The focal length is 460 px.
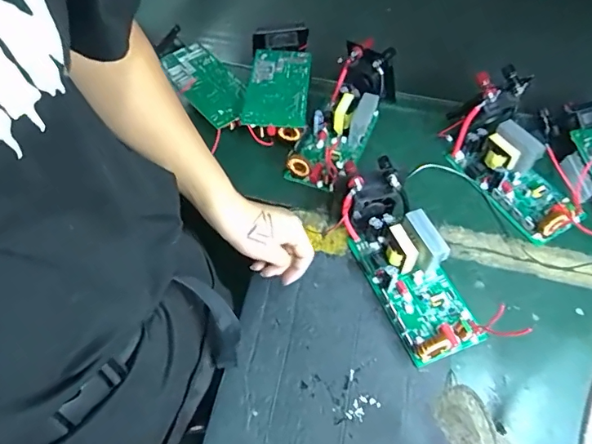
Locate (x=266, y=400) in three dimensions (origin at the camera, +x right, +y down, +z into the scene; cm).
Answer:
(-3.3, 20.2, 52.5)

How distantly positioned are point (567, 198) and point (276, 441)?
20.00 inches

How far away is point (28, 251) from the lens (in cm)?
26.3

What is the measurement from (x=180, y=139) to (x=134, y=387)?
0.23 metres

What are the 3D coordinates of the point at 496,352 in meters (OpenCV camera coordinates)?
(0.239, 0.156, 0.560)

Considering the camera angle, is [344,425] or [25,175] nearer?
[25,175]

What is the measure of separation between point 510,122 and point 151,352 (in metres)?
0.59

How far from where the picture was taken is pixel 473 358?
0.56 meters

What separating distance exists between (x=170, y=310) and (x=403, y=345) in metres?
0.29

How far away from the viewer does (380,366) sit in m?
0.55

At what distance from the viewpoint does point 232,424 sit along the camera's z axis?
510 mm

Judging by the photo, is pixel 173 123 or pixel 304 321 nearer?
pixel 173 123

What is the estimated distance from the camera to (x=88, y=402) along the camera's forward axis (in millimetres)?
324

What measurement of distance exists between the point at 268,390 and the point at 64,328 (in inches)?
11.53

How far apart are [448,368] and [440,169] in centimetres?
30.8

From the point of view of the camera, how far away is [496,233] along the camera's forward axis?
2.148ft

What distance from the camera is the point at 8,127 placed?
0.659ft

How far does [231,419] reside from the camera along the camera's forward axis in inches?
20.16

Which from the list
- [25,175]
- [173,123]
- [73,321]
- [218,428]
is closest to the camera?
[25,175]

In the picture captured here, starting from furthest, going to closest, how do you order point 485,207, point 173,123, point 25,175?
point 485,207 → point 173,123 → point 25,175

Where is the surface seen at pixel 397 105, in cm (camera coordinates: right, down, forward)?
(17.2, -19.8, 79.4)

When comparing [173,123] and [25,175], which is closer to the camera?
[25,175]

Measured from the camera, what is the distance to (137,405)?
36.2cm
